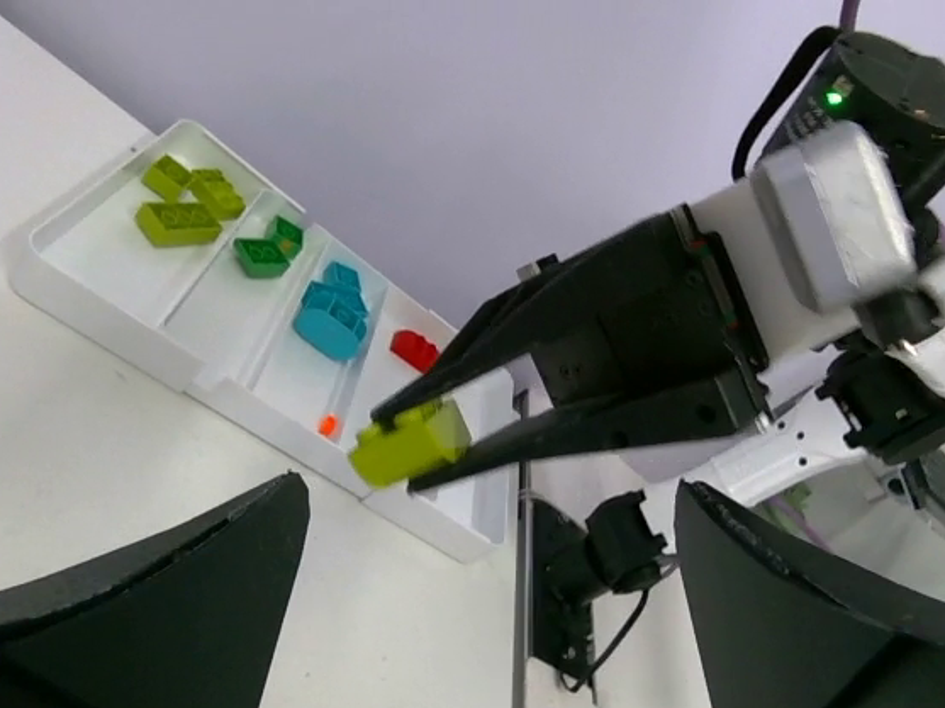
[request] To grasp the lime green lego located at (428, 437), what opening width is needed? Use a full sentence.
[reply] The lime green lego located at (428, 437) is approximately 2.2 cm in width.
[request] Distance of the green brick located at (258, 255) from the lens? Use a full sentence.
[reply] The range from the camera to the green brick located at (258, 255) is 61.7 cm.
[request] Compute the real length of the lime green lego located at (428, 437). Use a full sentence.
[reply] Measured end to end, the lime green lego located at (428, 437) is approximately 4.4 cm.
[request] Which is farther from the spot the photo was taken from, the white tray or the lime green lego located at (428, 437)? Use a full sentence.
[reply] Of the white tray and the lime green lego located at (428, 437), the more remote from the camera is the white tray.
